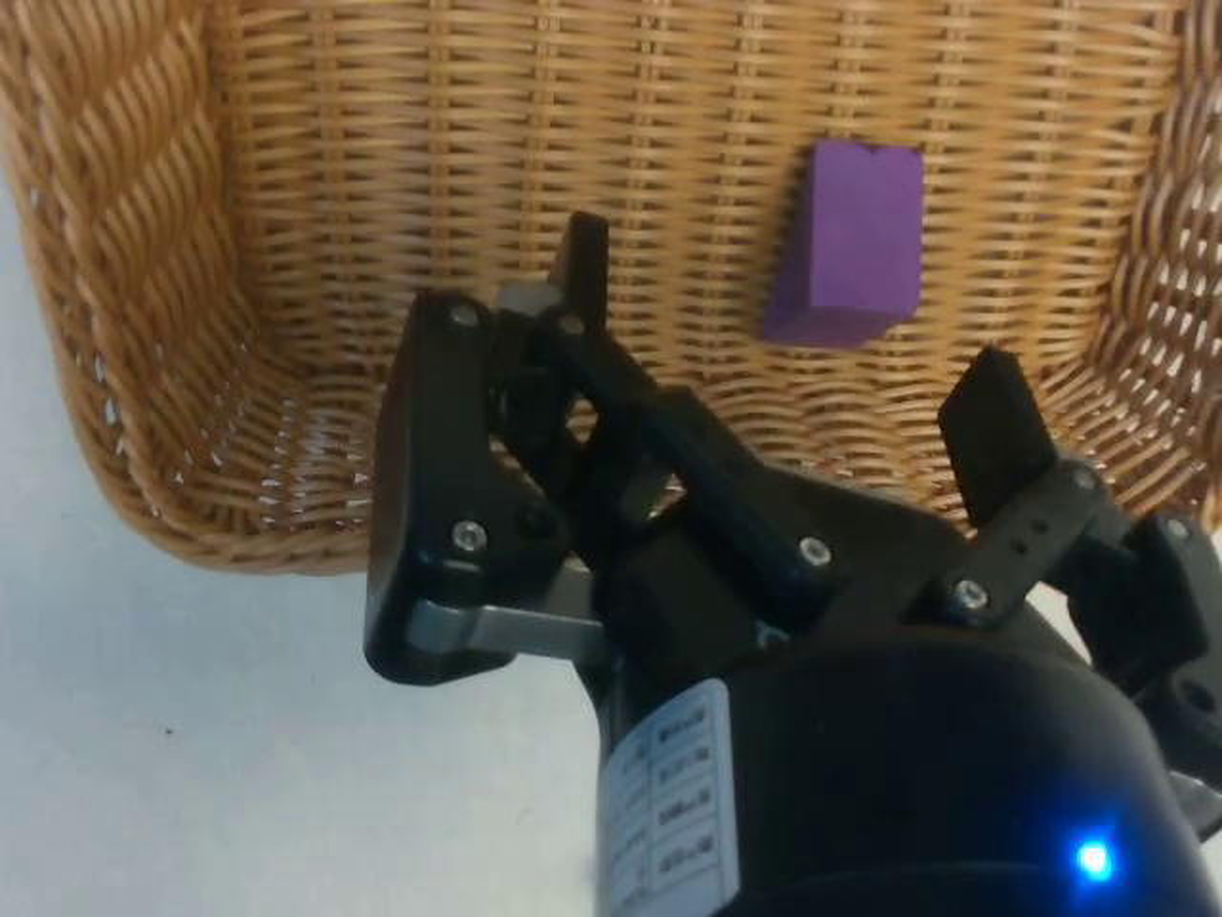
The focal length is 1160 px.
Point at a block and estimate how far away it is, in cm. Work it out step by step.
Position in the image: (850, 241)
Edges: (837, 348), (859, 145)
Size in pixels = √((859 - 837)² + (348 - 145)²) = 204 px
Real size ≈ 5.4 cm
Depth = focal length × real size / size in pixels = 1160 × 5.4 / 204 = 30.7 cm
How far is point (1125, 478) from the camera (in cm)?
31.9
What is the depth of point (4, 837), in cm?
44.5
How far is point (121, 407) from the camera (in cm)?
26.3
